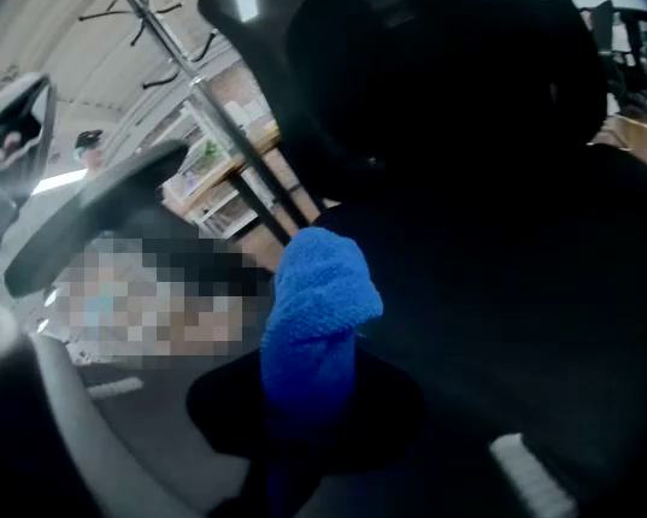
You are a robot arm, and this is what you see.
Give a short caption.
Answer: Blue cloth by a black office chair
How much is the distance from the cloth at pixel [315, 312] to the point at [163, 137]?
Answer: 3.034m.
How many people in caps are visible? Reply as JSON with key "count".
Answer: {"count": 1}
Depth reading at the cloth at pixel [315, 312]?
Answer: 0.074m.
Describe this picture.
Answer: A bunched blue cloth stands out in front of a dark office chair, with a coat rack and shelves in the tilted background.
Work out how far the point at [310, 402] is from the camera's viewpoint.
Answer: 0.071m.
